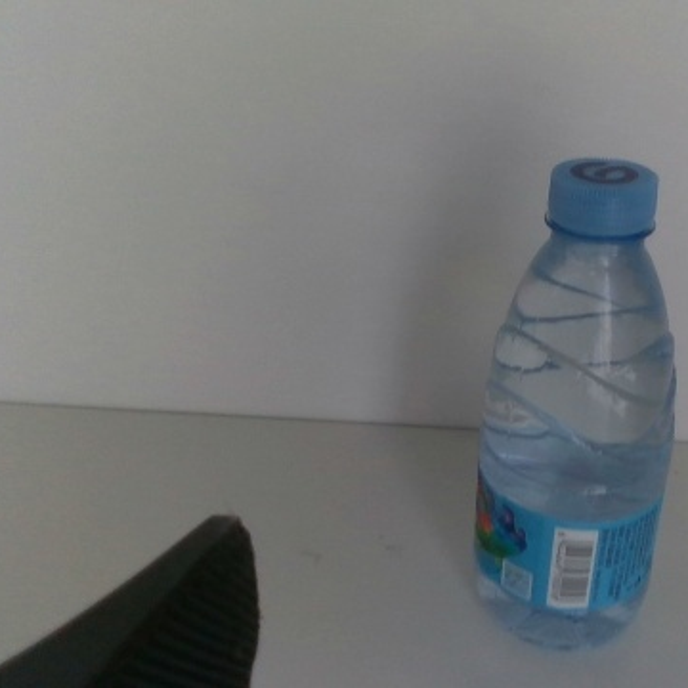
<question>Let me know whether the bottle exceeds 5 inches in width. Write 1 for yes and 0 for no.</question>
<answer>0</answer>
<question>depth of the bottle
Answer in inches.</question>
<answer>10.8</answer>
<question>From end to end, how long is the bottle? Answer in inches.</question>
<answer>6.7</answer>
